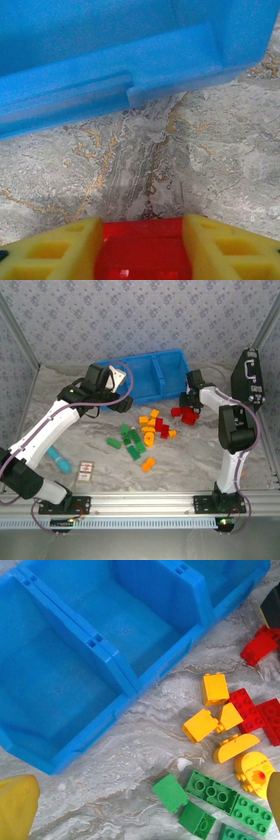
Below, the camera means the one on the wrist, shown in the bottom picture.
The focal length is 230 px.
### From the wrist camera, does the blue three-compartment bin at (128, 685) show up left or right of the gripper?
left

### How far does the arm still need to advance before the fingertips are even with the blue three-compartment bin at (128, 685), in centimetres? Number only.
20.7

